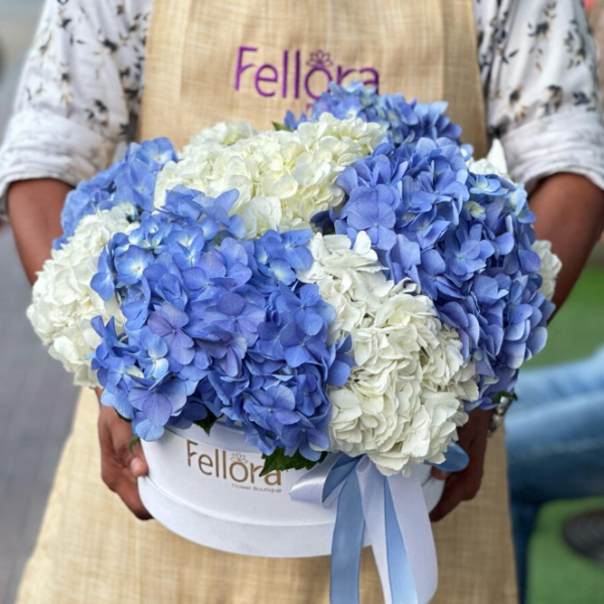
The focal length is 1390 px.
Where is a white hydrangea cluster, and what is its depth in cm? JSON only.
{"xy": [390, 360], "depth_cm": 99.5}
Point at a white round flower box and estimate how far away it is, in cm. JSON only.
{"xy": [239, 495], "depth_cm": 108.8}
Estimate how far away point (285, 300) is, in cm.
97.9
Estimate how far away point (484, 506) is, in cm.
140.3
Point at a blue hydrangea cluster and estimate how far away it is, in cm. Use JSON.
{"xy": [216, 327], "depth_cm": 97.6}
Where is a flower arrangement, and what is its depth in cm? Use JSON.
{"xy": [302, 283], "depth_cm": 100.4}
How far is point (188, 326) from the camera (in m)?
0.985
